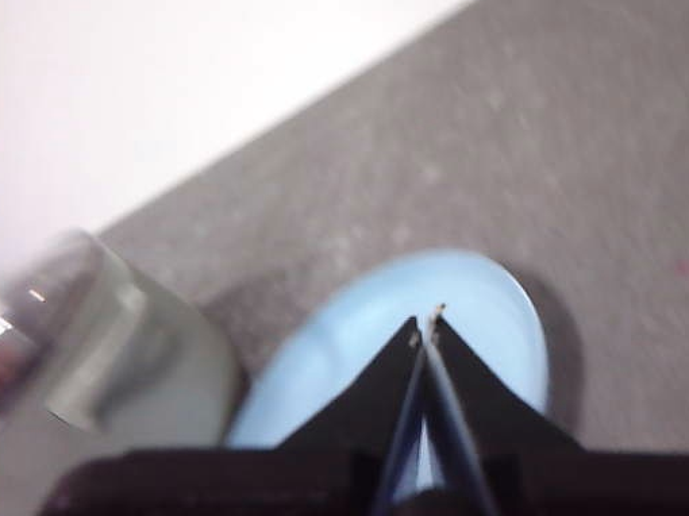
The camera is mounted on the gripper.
[request] In this picture, how far from the camera is the blue plate at x=482, y=299?
[reply] 341 mm
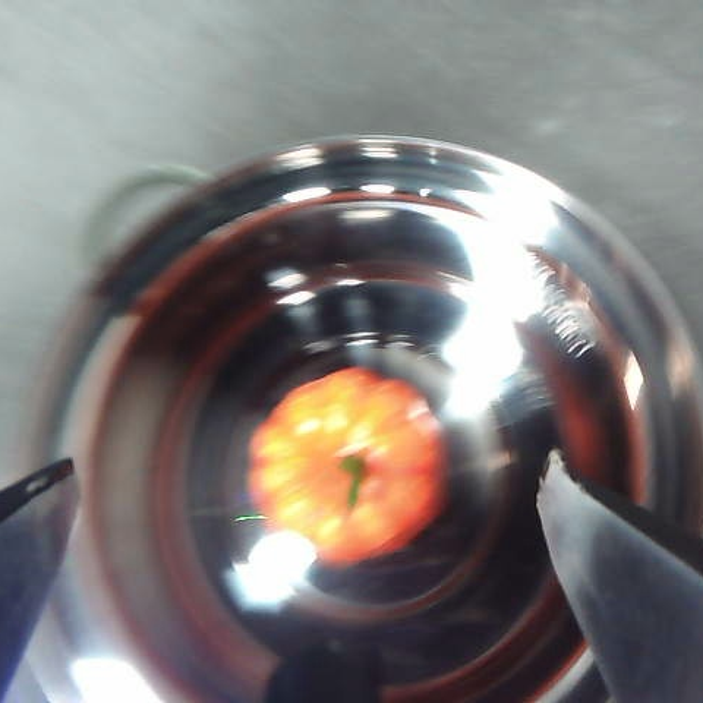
[request] In this picture, how far from the camera is the pumpkin at x=347, y=466?
[reply] 247 mm
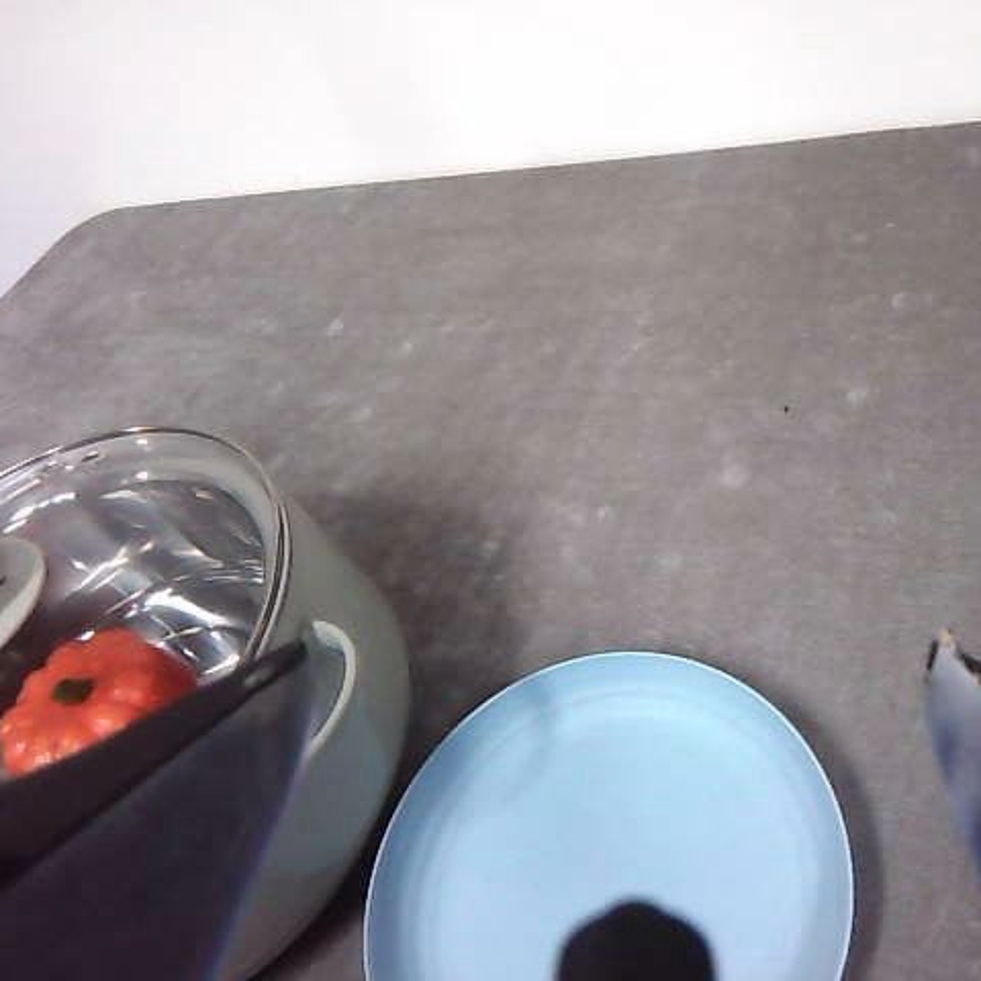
[request] In this picture, how far from the camera is the pumpkin at x=88, y=697?
[reply] 387 mm
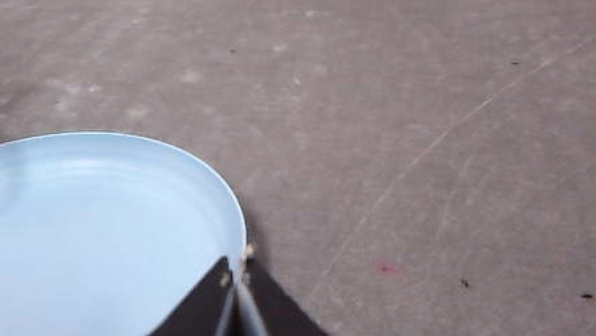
[request] In this picture, how far from the camera is the blue plate at x=0, y=250?
[reply] 317 mm
